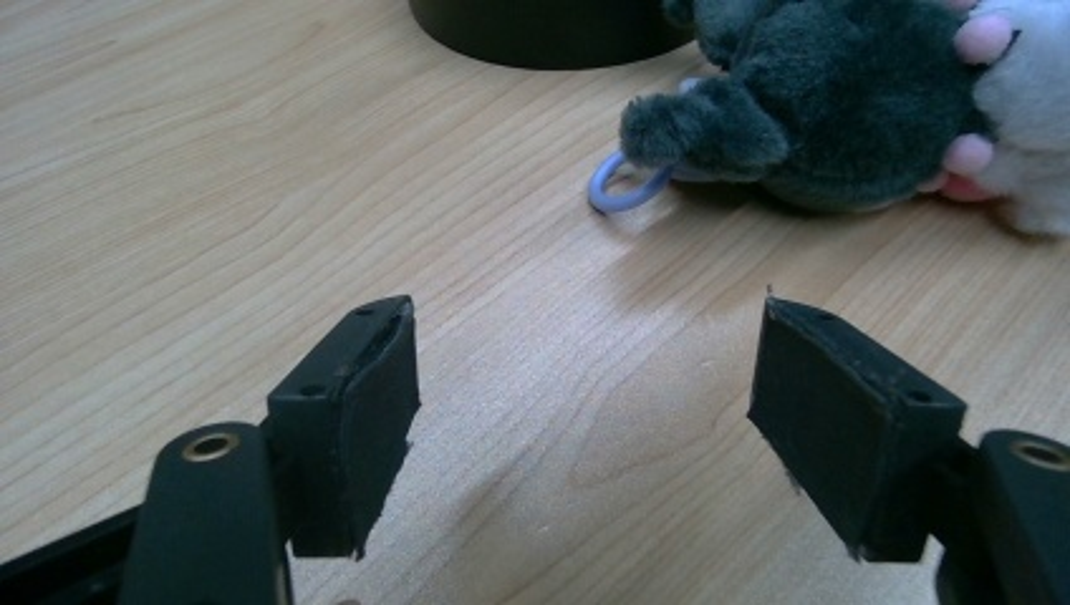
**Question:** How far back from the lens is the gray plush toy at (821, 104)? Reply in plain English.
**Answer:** About 0.130 m.

